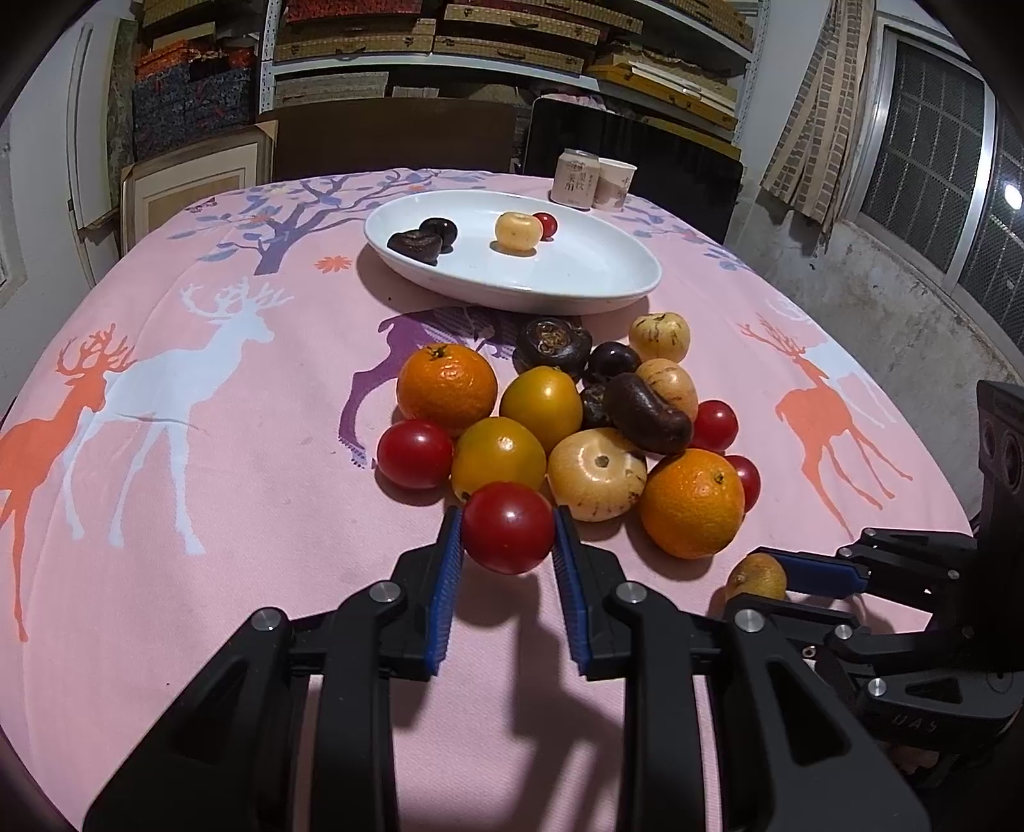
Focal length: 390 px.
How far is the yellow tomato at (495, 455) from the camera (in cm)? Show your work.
Physical size ~ 3.5 cm
Opposite edges: (452, 462), (543, 449)
Size in pixels = sqrt((543 - 452)**2 + (462 - 449)**2) = 92 px
Depth = focal length * physical size / size in pixels = 390 * 3.5 / 92 = 14.8 cm
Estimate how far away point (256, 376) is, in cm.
18.8
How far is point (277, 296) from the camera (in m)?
0.246
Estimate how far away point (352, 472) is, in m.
0.160
